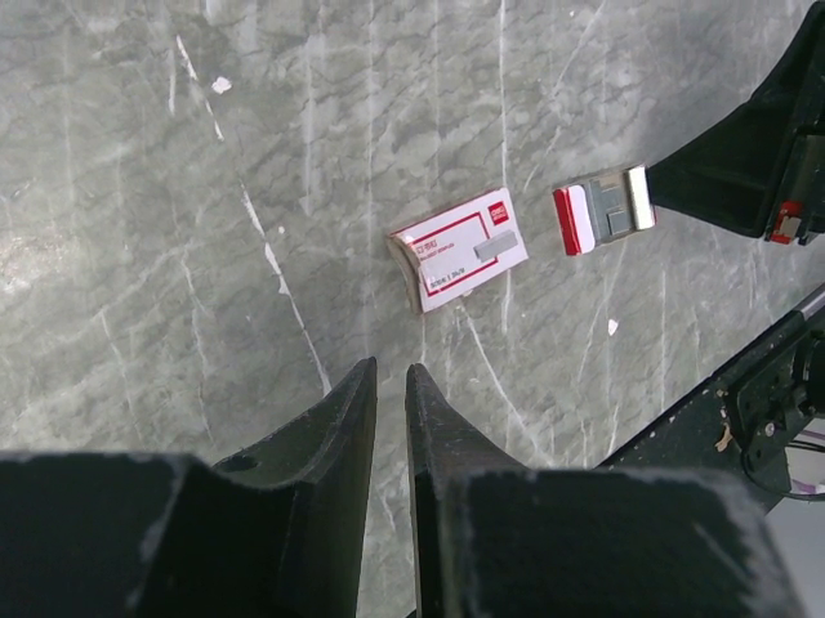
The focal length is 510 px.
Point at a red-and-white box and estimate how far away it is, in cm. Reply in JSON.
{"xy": [465, 245], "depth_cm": 24.0}
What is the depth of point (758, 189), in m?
0.24
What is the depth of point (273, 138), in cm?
21.0
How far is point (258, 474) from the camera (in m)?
0.07
